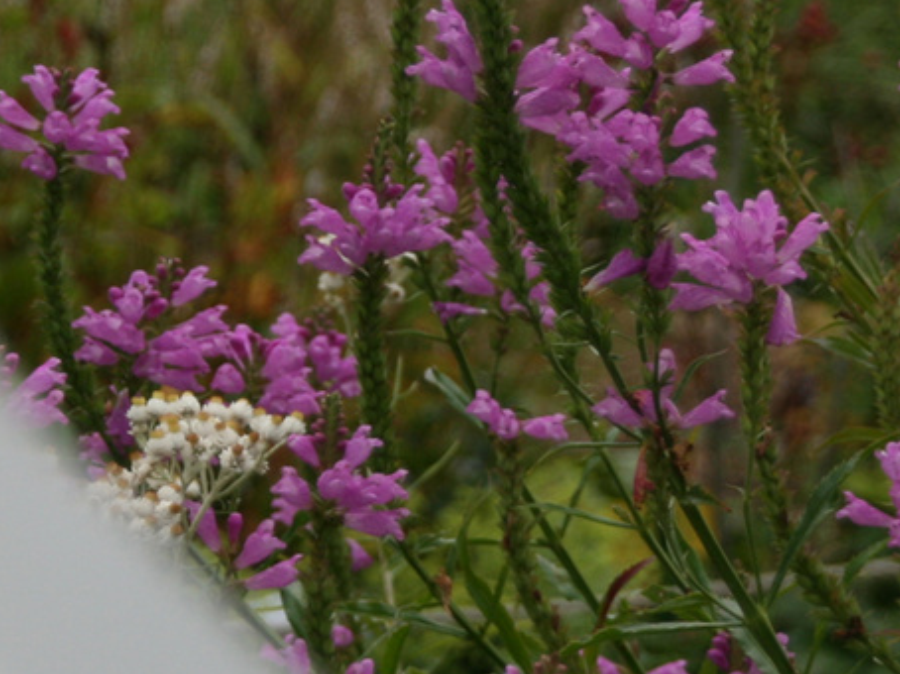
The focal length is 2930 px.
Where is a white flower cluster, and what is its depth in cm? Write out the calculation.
Position in the image: (189, 458)
Edges: (102, 502), (298, 417)
Apparent size = sqrt((298 - 102)**2 + (502 - 417)**2) = 214 px
Real size ~ 6.7 cm
Distance from the camera = focal length * real size / apparent size = 2930 * 6.7 / 214 = 91.7 cm
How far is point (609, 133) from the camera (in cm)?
94.5
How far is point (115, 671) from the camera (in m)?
0.69
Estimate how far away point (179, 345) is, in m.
1.00
